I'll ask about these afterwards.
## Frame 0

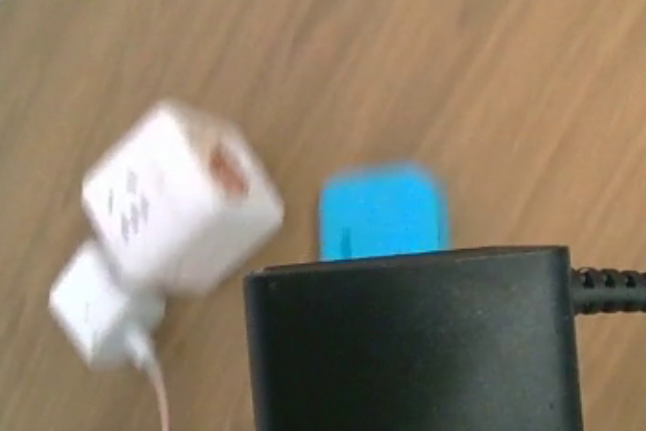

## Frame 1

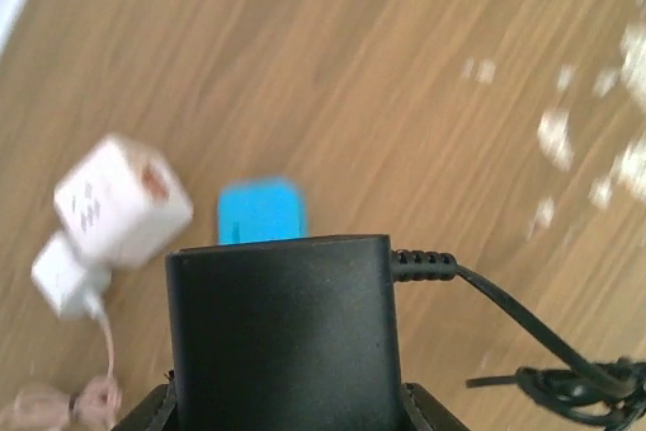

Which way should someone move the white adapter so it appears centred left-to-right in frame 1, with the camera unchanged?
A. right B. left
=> A. right
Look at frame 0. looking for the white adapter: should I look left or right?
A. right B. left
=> B. left
